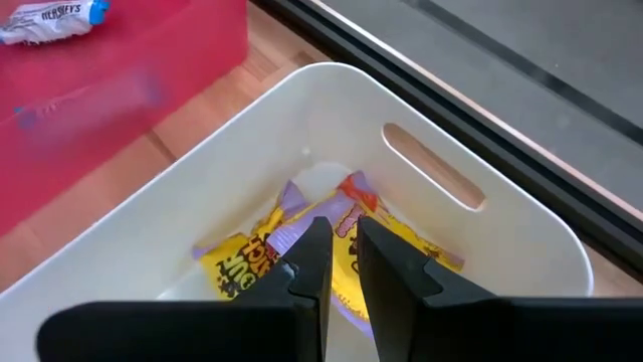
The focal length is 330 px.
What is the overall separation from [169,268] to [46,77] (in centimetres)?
20.0

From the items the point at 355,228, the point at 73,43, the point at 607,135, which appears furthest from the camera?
the point at 607,135

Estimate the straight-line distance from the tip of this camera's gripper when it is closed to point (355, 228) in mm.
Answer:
61

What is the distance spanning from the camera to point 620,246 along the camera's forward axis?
0.582 ft

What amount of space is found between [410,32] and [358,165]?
138.4 centimetres

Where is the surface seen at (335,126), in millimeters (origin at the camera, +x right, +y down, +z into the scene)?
(9, -29, 178)

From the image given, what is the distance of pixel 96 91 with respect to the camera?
0.596ft

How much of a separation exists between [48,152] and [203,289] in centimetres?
11.8

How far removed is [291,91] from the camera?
149mm

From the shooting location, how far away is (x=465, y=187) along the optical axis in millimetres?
153

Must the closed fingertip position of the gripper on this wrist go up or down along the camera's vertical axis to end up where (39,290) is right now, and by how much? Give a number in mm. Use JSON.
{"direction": "down", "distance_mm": 21}

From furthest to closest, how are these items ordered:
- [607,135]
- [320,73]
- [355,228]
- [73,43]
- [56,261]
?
[607,135]
[73,43]
[355,228]
[320,73]
[56,261]

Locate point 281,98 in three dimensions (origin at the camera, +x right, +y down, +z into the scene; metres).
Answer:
(-0.017, -0.037, 0.147)

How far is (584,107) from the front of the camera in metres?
1.208

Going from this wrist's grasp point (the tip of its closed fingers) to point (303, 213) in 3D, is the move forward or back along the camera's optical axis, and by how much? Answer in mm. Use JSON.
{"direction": "forward", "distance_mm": 59}

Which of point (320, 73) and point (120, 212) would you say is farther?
point (320, 73)

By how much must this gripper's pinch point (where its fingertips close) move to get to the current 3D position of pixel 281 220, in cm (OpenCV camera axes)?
(-3.0, 0.3, 5.8)

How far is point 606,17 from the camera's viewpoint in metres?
1.436

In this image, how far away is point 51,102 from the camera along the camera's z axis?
16.7 cm

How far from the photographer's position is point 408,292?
2.50 inches

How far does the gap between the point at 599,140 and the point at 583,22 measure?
2.041 feet

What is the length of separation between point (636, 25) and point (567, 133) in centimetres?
75.1

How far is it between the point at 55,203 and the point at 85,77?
103mm

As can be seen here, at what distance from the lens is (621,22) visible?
1.427 metres

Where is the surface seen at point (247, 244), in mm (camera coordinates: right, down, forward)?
(-36, 33, 163)

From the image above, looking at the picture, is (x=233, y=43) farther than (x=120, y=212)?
Yes

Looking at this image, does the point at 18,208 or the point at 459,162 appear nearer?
the point at 459,162
